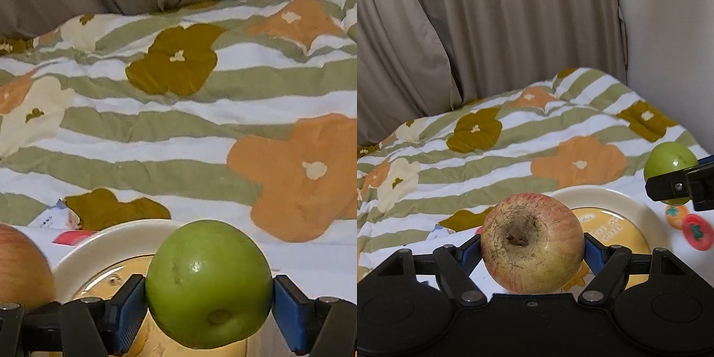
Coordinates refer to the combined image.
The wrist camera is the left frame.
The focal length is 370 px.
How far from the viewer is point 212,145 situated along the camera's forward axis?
25.96 inches

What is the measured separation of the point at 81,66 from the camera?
3.322 ft

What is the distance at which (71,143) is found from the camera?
0.808m

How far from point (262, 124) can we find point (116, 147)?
30.1 cm

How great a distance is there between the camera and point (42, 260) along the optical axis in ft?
0.652

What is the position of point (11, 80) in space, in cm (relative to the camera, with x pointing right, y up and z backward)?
(-57.6, 34.0, -116.4)

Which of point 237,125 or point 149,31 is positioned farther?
point 149,31

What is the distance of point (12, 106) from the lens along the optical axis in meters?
0.994

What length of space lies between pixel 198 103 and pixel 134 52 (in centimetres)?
33.0

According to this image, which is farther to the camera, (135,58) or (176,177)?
(135,58)

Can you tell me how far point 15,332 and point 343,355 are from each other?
0.073 metres

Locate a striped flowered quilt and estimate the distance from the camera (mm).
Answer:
(200, 111), 745 mm

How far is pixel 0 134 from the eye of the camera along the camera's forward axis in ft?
3.092

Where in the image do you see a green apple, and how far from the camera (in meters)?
(208,281), 0.119 meters

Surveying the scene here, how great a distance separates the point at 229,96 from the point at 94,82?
0.383 meters

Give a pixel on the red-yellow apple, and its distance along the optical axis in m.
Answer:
(0, 274), 0.173 m

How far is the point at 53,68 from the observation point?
1040 mm

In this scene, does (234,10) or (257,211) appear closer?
(257,211)

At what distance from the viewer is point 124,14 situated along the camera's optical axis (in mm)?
1202

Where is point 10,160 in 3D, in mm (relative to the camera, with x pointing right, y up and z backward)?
(-414, 46, -852)
